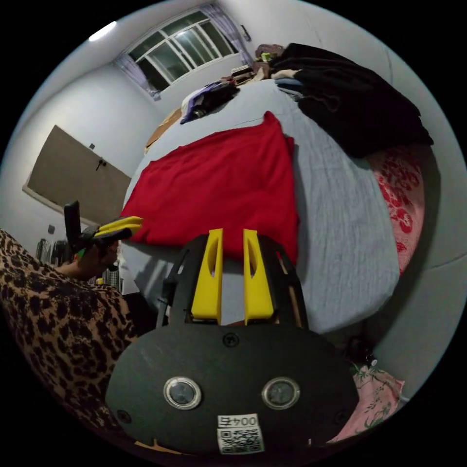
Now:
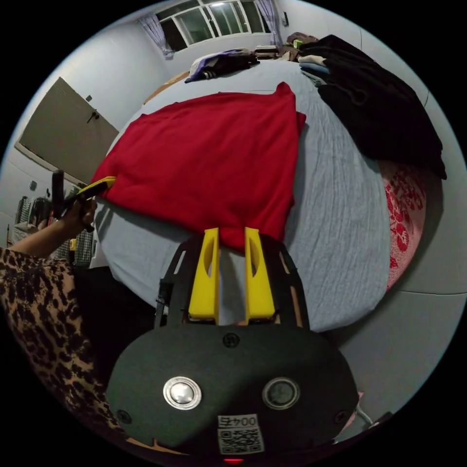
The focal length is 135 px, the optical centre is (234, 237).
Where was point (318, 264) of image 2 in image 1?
[331, 266]
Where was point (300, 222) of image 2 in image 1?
[309, 235]
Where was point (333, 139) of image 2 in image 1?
[322, 152]
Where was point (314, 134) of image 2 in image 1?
[304, 153]
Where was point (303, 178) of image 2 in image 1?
[303, 196]
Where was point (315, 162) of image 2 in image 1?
[311, 179]
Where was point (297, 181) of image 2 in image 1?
[299, 201]
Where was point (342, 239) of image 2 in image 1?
[347, 240]
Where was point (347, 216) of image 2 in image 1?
[348, 219]
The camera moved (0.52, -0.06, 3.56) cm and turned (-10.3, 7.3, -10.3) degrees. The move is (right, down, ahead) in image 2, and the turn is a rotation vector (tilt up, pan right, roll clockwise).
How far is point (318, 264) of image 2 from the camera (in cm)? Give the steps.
In image 1: (331, 266)
Lens distortion: too large to triangulate
Depth by eye ≈ 13.9 cm
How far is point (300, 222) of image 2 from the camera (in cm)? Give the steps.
In image 1: (309, 235)
Lens distortion: too large to triangulate
Depth by eye ≈ 15.3 cm
